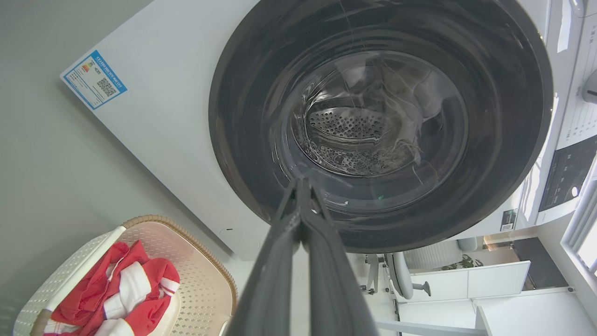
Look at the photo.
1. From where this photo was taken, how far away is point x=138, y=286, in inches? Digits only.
12.4
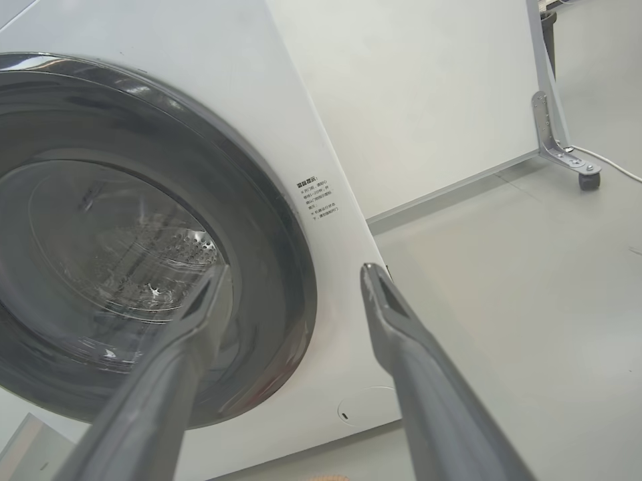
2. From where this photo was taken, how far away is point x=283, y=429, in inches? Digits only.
20.1
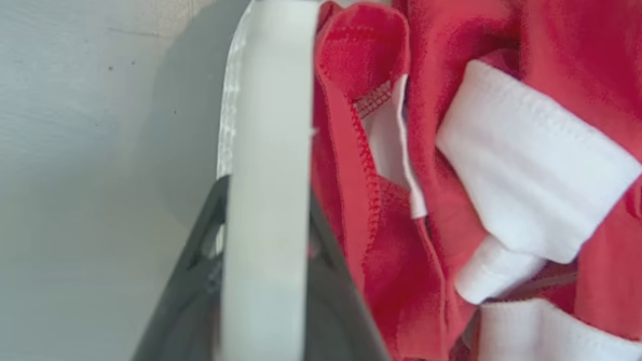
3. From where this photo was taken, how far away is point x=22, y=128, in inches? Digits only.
7.5
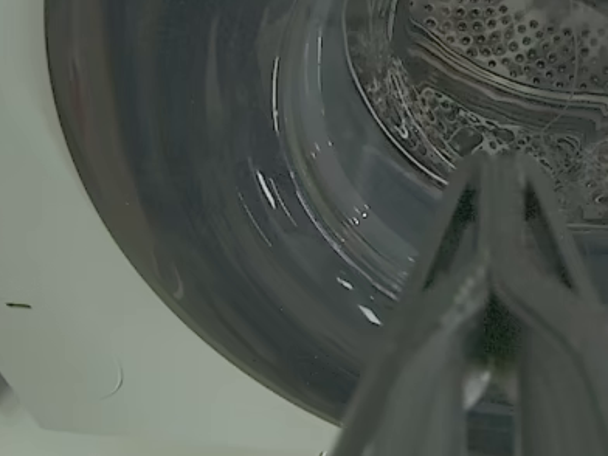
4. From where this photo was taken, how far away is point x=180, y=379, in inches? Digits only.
22.3
